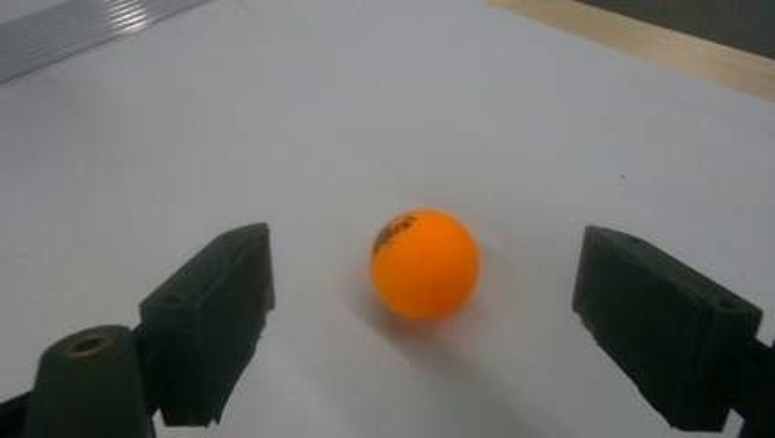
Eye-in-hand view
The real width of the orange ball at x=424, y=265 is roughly 4.0 centimeters.
